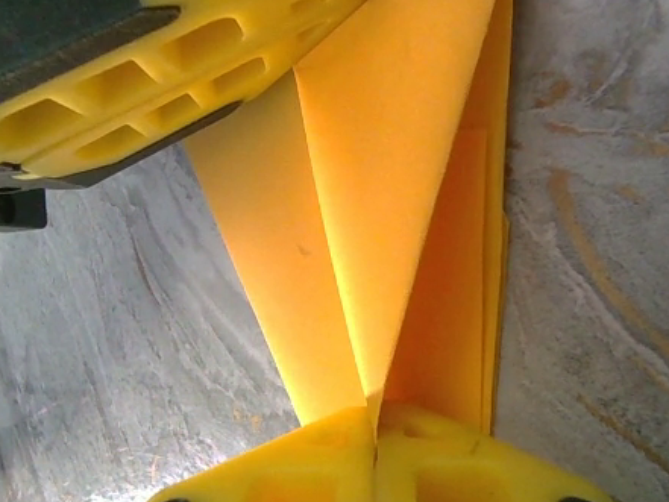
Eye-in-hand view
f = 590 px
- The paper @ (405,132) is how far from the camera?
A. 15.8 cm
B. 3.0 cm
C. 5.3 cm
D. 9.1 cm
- D
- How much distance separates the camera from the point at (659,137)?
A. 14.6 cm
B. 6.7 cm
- B
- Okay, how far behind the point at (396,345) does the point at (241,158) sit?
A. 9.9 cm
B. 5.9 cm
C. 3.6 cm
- C
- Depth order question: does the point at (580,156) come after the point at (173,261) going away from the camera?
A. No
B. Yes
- A
